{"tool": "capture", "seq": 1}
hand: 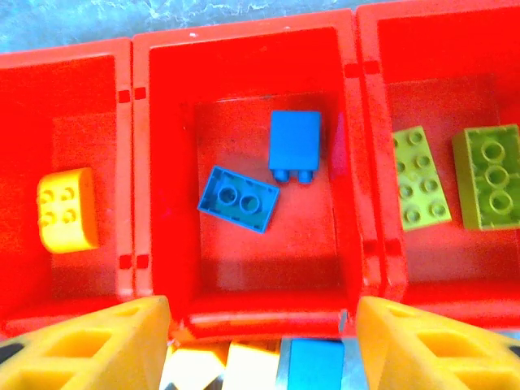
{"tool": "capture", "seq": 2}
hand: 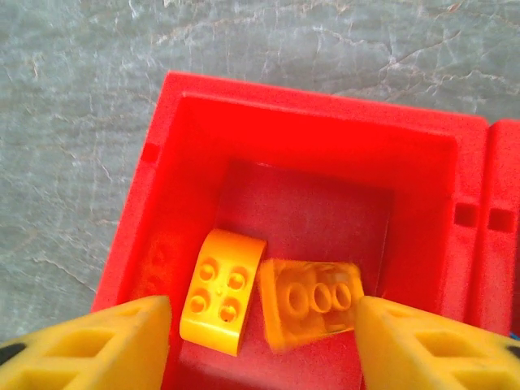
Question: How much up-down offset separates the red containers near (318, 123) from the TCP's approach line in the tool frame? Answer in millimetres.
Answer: up 44

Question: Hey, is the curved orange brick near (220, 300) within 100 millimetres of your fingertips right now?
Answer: Yep.

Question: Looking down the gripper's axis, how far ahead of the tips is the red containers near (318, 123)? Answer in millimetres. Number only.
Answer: 49

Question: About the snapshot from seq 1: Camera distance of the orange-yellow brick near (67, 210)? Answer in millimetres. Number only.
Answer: 228

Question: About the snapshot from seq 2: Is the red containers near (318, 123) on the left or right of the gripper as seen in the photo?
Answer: right

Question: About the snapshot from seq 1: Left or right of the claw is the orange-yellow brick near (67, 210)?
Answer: left

